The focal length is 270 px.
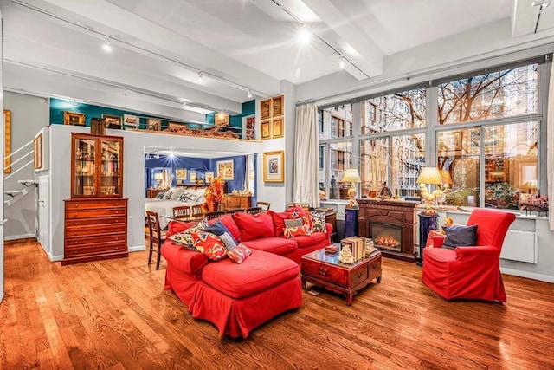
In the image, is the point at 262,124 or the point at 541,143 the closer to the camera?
the point at 541,143

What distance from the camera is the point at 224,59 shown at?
5.23 meters

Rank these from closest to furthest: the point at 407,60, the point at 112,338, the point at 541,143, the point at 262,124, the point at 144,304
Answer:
the point at 112,338 → the point at 144,304 → the point at 541,143 → the point at 407,60 → the point at 262,124

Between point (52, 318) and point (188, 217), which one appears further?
point (188, 217)

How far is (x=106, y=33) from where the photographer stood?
380 cm

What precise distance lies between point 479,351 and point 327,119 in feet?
17.4

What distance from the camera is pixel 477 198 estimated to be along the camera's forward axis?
457cm

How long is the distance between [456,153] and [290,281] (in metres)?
3.89

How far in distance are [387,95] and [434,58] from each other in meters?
1.17

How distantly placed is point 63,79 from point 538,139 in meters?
9.15

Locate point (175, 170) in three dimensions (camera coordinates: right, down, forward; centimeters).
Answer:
(-405, -59, 1079)

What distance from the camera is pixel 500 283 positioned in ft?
10.0

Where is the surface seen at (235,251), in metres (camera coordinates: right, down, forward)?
(-0.45, 0.71, 2.89)

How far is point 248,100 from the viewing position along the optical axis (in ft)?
26.5

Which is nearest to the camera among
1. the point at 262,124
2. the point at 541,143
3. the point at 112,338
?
the point at 112,338

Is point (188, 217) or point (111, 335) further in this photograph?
point (188, 217)

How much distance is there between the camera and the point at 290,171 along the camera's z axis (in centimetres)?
668

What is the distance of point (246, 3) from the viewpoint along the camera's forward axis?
3516mm

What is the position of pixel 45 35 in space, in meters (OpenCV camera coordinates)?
(-3.69, -2.39, 4.32)

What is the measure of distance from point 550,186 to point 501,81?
1816 mm

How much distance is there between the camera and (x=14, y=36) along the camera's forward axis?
14.5 ft

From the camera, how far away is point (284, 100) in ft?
21.4

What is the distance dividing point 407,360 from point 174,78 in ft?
22.1
